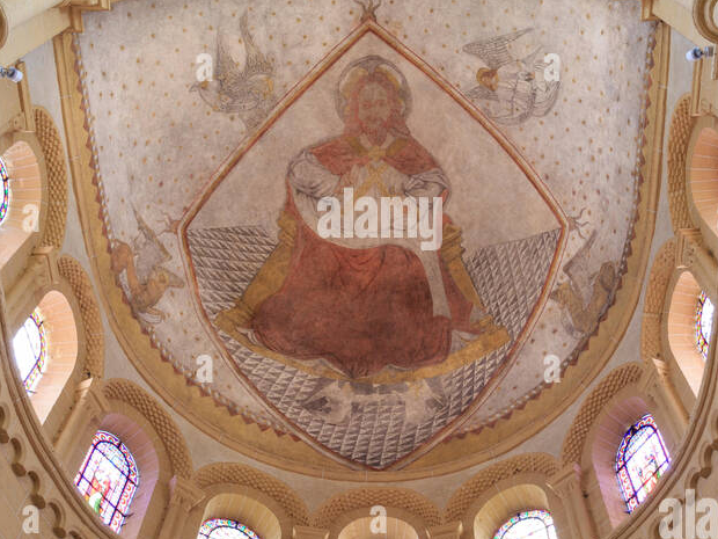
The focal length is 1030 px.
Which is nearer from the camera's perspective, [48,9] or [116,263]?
[48,9]

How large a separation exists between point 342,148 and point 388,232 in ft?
5.31

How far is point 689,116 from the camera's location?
13.3 m

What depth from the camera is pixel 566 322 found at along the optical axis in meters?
16.0

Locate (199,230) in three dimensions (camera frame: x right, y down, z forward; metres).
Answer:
(-2.56, -0.63, 16.59)

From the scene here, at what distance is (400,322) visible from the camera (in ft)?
56.3

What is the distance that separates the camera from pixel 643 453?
46.5ft

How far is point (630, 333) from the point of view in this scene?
48.9 ft

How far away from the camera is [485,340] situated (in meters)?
16.8

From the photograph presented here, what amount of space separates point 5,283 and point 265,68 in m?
5.63

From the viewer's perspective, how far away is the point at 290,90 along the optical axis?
16.3 metres

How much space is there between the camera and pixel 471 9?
1549 centimetres

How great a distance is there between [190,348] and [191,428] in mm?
1344

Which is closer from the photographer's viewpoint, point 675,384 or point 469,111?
point 675,384

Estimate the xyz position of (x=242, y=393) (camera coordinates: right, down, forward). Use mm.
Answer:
(-1869, 1997, 16550)

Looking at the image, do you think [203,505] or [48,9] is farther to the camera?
[203,505]

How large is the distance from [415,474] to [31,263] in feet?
22.2

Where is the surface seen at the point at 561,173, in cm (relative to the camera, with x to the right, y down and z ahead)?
(317, -150, 1599)

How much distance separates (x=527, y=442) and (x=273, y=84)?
6837 millimetres

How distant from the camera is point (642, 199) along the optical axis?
1475 centimetres

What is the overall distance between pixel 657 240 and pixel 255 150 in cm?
644
